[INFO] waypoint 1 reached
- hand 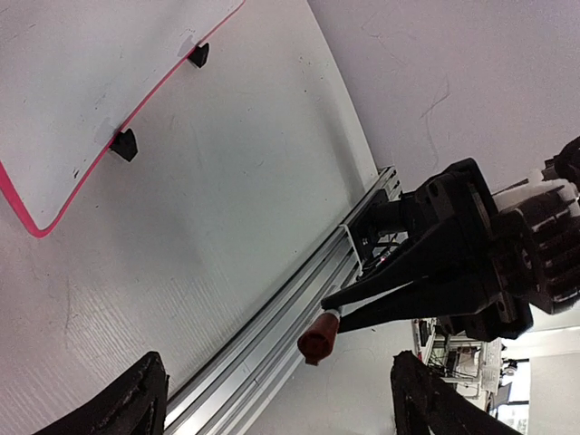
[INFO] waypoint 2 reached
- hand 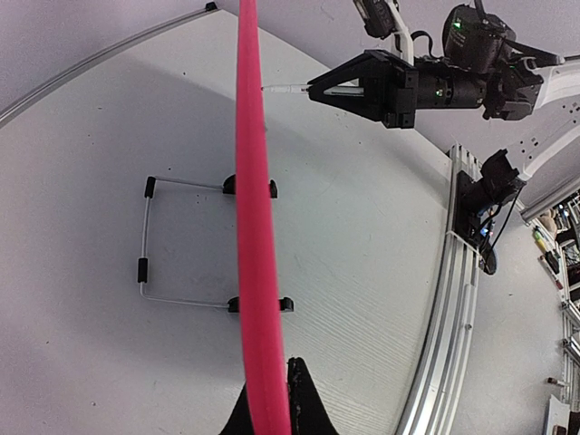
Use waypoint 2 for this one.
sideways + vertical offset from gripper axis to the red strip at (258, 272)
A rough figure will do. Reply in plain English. Slide 0cm to the left and 5cm up.
